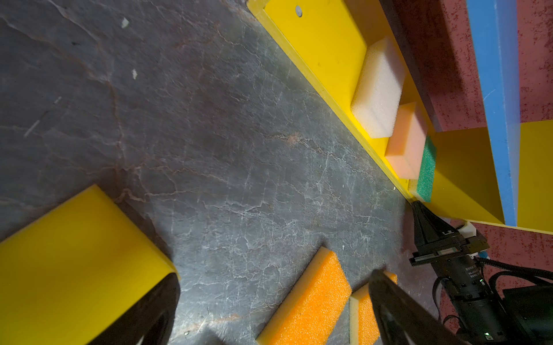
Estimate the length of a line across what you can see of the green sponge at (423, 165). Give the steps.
Physical size ≈ 12.3 cm
Edge pixels: (418, 199), (428, 136)
Size in the image = √((428 - 418)² + (199 - 136)²) = 64 px
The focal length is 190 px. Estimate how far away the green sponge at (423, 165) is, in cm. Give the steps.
Depth = focal length × physical size / size in the image = 190 × 12.3 / 64 = 36.5 cm
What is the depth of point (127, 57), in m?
0.124
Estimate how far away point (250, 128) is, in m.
0.180
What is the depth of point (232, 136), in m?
0.169
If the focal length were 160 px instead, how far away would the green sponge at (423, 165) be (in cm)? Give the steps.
Depth = focal length × physical size / size in the image = 160 × 12.3 / 64 = 30.8 cm
